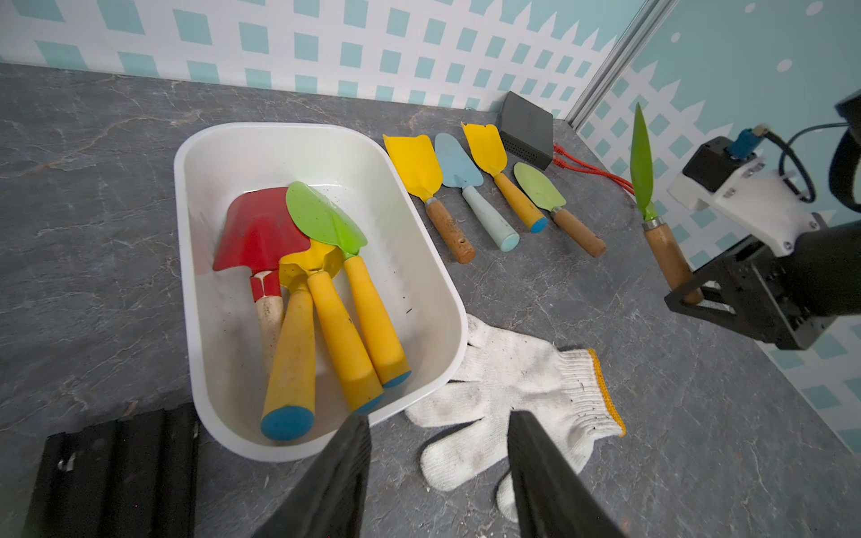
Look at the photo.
Q: If things can only be pushed rightward in the camera's view, which of the light blue shovel seen at [462, 176] or the red shovel seen at [261, 236] should be pushed to widen the gap between them?
A: The light blue shovel.
Q: The gripper is over the light blue shovel seen at [462, 176] and must go to the bright green blade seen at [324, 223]. Which way across the image should it move, left or right?
A: Left.
Q: If the rule is 'grab the bright green blade unless it is closer to the camera than the light blue shovel seen at [462, 176]', should the bright green blade be grabbed?
A: No.
